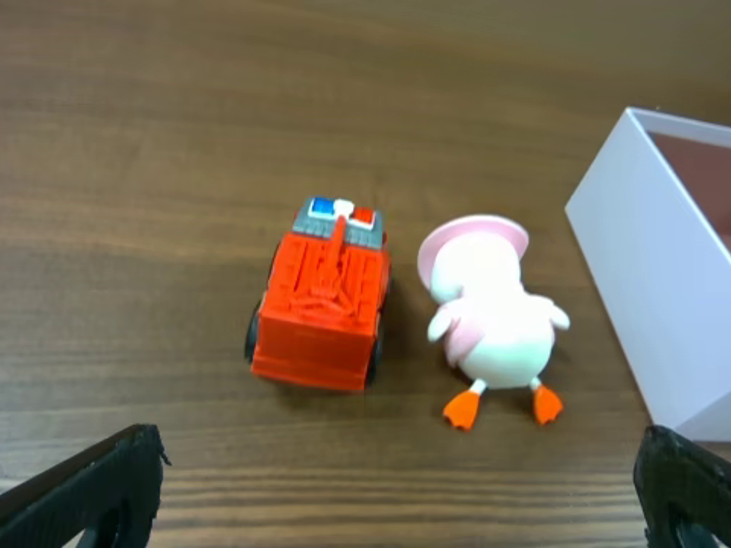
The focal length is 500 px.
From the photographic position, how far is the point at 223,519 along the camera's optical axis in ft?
0.657

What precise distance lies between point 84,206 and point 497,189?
0.281 m

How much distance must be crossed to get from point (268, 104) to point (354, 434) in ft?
0.932

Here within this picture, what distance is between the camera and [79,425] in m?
0.216

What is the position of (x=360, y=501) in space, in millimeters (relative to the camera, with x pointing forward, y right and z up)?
(212, -2, -98)

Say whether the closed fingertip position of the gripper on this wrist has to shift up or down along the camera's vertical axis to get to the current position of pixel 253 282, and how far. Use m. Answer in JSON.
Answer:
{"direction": "up", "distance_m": 0.029}

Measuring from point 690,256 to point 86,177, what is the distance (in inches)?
13.92

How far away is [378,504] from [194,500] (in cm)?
7.5

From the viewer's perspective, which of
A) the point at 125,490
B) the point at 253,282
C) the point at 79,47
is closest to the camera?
the point at 125,490

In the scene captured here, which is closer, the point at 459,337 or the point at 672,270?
the point at 459,337

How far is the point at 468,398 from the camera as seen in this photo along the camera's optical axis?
24.1 centimetres

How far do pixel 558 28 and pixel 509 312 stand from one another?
1.626 feet

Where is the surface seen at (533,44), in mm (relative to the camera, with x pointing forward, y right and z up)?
(594, 208, 283)

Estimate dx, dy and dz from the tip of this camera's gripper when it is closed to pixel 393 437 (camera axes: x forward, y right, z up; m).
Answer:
(0.138, 0.008, -0.043)

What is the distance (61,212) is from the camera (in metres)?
0.293

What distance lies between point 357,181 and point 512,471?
21.8 centimetres

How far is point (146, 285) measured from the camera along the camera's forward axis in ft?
0.885

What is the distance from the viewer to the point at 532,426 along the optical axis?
24.8 cm

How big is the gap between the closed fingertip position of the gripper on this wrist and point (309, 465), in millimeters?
138

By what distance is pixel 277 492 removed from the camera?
21.0cm

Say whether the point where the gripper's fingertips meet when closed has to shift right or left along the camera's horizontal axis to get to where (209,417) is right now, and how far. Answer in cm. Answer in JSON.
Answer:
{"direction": "left", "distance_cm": 7.5}

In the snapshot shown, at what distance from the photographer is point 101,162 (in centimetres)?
32.7

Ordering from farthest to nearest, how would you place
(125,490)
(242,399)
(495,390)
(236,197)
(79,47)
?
(79,47)
(236,197)
(495,390)
(242,399)
(125,490)

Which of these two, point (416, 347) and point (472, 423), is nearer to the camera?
point (472, 423)

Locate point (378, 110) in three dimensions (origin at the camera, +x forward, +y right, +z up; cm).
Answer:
(42.9, 1.2, 14.2)

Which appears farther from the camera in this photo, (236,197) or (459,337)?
(236,197)

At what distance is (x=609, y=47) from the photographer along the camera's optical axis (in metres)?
0.603
